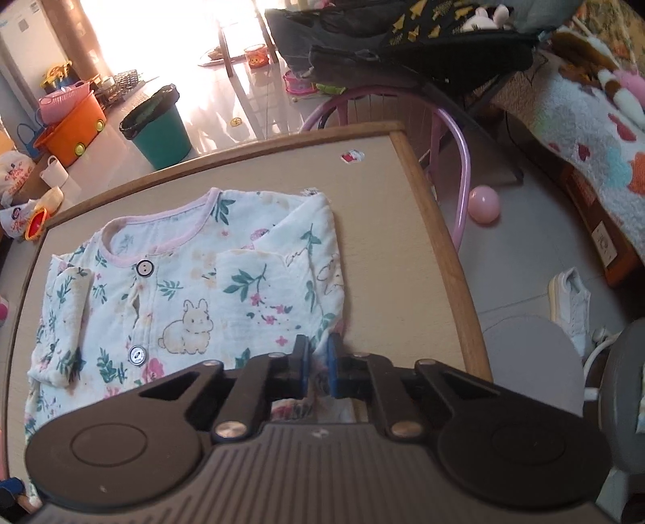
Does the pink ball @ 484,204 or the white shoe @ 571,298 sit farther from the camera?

The pink ball.

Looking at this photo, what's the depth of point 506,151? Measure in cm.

About 87.6 cm.

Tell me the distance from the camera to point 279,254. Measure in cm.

About 19.6 cm.

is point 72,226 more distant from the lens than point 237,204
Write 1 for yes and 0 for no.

1

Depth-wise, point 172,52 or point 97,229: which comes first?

Point 97,229.

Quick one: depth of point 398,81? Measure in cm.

About 43.7 cm.

